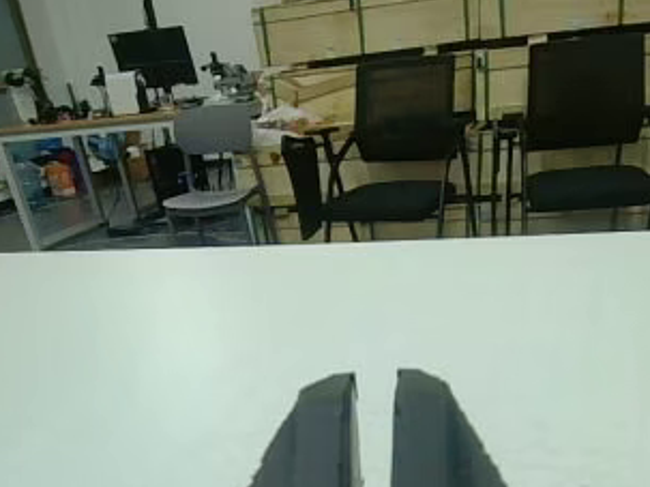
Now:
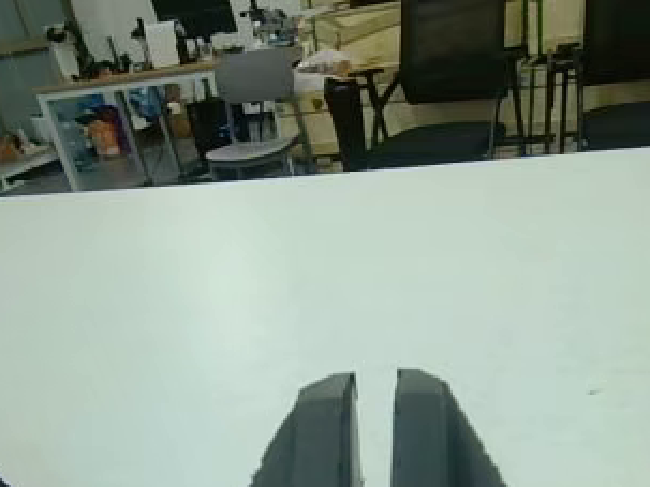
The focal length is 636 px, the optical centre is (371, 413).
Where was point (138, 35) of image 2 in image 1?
[98, 83]
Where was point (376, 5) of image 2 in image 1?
[332, 67]
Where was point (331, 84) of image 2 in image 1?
[288, 141]
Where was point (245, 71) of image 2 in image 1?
[204, 124]
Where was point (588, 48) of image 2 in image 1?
[531, 117]
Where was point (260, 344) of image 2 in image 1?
[210, 421]
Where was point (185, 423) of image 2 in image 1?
out of view
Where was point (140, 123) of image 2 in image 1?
[98, 165]
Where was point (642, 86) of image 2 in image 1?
[582, 153]
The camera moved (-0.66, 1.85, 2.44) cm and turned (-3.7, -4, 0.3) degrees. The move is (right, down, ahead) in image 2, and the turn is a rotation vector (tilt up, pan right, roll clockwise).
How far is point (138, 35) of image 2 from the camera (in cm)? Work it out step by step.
Match in image 1: (98, 83)
Lens distortion: small
With the camera's turn undone = (98, 83) rotated by (3.7, 4, -0.3) degrees = (139, 40)
Shift in y = 40 − 35 = 5 px, too small to triangulate
Depth by eye ≈ 344.2 cm
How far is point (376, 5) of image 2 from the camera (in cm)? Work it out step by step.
Match in image 1: (332, 67)
Lens distortion: small
With the camera's turn undone = (332, 67) rotated by (3.7, 4, -0.3) degrees = (374, 13)
Shift in y = 13 − 5 = 8 px, too small to triangulate
Depth by eye ≈ 268.9 cm
